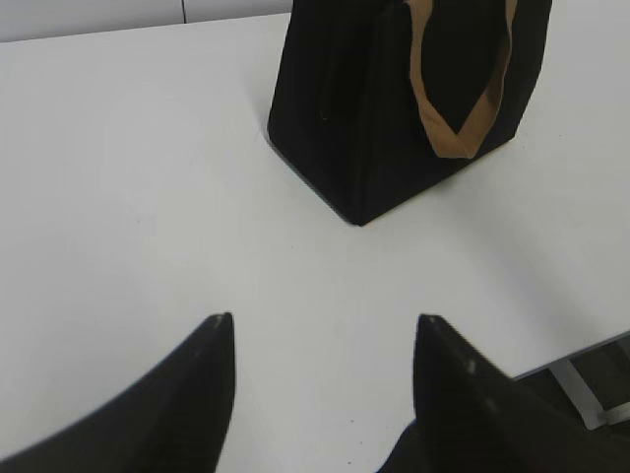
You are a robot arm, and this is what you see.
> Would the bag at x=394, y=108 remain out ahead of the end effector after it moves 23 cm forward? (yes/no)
Yes
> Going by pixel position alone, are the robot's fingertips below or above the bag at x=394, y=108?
Below
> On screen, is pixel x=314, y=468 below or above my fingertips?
Below
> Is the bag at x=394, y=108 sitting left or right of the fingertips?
Right
